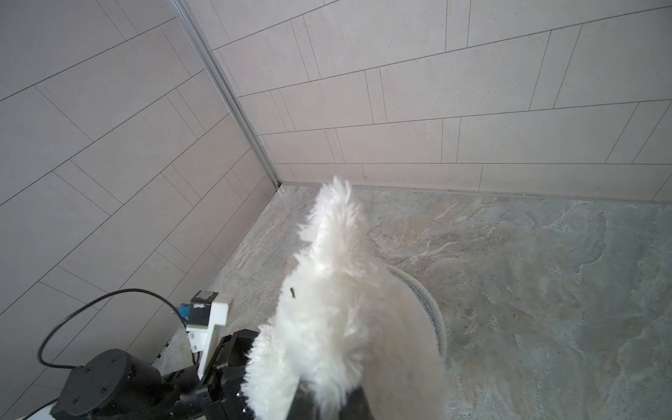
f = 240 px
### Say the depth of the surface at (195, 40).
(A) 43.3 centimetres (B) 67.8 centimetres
(B)

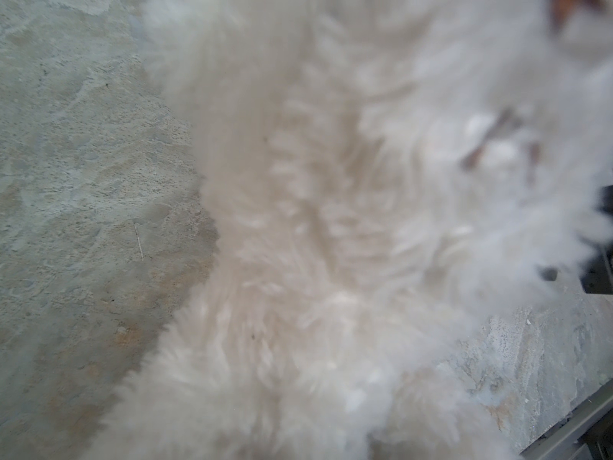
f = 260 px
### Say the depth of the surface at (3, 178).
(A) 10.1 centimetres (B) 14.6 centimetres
(B)

